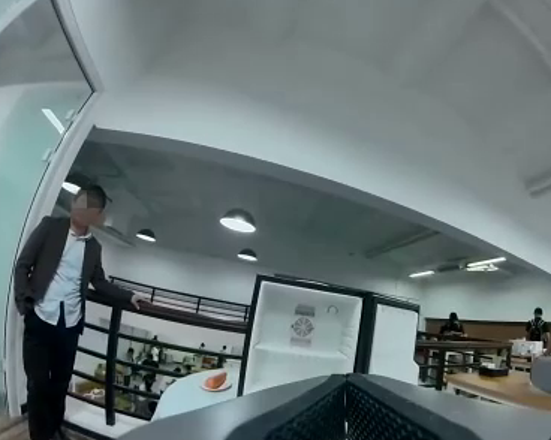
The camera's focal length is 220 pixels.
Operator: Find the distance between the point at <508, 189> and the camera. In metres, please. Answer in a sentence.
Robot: The point at <508, 189> appears at a camera distance of 2.13 meters.
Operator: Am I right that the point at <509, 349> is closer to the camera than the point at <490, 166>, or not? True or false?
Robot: True
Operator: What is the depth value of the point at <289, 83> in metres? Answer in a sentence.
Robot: Seen from the camera, the point at <289, 83> lies at a depth of 2.06 meters.
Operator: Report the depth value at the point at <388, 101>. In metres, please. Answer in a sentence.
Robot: The z-distance from the camera to the point at <388, 101> is 2.19 meters.
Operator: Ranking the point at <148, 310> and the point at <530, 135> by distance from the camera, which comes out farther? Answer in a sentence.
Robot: Checking the point at <148, 310> against the point at <530, 135>, the farther from the camera turns out to be the point at <530, 135>.
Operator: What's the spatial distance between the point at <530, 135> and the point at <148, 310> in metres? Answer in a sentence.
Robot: The vector from the point at <530, 135> to the point at <148, 310> has a length of 4.41 meters.
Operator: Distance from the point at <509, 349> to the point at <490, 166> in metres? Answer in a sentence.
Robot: The real-world distance between the point at <490, 166> and the point at <509, 349> is approximately 2.44 meters.
